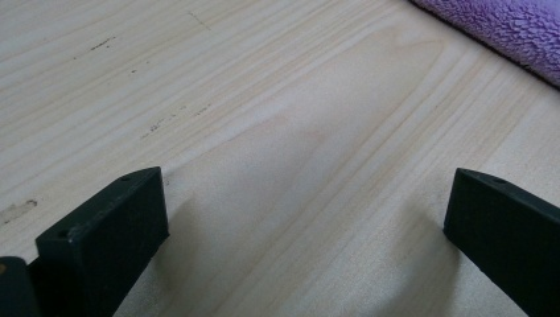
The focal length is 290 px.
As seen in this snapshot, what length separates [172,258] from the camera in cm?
9.4

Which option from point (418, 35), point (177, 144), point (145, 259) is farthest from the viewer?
point (418, 35)

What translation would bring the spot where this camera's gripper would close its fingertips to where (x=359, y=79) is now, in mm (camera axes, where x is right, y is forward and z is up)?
(26, 14, 43)

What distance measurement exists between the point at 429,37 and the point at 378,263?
11.3 cm

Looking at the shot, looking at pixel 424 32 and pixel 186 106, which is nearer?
pixel 186 106

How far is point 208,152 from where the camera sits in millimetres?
112

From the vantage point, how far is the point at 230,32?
142mm

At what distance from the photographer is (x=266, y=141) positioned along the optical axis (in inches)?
4.48

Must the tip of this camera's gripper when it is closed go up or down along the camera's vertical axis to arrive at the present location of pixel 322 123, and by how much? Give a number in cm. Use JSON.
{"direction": "up", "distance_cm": 2.2}

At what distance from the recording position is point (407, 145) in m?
0.113

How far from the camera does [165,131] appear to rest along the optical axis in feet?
0.381

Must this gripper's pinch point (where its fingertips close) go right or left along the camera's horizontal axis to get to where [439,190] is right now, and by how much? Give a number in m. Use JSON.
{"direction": "right", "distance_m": 0.049}

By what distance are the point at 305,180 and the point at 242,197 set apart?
0.024m

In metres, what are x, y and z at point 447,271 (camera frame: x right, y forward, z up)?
(0.054, 0.092, -0.036)

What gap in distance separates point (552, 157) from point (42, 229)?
0.189m

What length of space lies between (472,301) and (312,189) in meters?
0.060

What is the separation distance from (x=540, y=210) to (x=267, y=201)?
73mm

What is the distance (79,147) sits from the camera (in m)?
0.113

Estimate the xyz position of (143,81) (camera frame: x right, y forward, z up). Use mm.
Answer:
(-61, 128, 35)

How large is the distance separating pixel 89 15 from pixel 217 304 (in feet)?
0.512

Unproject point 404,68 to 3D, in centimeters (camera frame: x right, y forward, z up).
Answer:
(5.7, 13.1, 4.2)

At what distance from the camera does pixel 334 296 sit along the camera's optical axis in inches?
3.50

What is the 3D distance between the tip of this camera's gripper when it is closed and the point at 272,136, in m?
0.021

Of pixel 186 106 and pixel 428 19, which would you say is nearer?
pixel 186 106

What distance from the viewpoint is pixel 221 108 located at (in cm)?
12.1

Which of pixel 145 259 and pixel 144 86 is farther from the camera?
pixel 144 86

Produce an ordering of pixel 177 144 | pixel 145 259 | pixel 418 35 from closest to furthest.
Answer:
pixel 145 259 → pixel 177 144 → pixel 418 35
